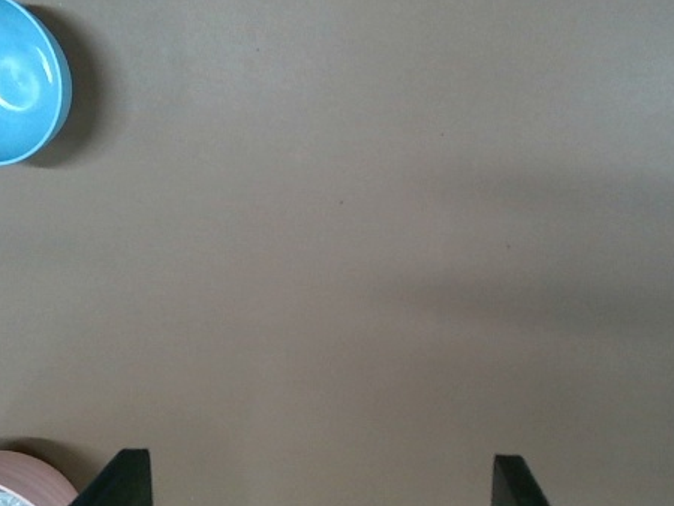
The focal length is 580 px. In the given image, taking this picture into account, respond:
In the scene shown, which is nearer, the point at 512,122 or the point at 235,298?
the point at 512,122

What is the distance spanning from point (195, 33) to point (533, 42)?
28.5 cm

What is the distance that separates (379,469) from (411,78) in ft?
1.252

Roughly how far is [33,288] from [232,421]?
0.231m

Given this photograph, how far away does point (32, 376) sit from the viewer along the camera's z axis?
58.7 centimetres

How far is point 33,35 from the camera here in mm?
484

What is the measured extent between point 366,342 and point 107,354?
0.255 metres

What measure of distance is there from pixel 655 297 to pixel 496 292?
0.486 feet

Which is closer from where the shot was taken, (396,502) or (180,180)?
(180,180)

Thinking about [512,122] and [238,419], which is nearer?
[512,122]

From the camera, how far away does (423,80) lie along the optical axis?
1.626ft

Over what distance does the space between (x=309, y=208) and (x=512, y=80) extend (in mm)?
208

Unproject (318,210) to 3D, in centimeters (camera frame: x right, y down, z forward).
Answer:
(-1.6, -3.8, 52.8)

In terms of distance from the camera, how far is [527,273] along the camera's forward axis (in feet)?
1.736

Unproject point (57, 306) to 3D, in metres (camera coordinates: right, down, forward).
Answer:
(-0.269, 0.052, 0.567)

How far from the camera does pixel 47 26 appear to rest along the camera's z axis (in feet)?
1.662

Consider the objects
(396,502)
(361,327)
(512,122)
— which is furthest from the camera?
(396,502)

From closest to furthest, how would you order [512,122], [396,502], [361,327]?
[512,122] → [361,327] → [396,502]

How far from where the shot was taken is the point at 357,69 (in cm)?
49.7

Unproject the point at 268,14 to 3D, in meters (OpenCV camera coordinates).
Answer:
(-0.057, -0.200, 0.492)

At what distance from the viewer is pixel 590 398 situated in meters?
0.554

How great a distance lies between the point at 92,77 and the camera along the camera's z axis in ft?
1.684

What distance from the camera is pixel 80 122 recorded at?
1.718ft
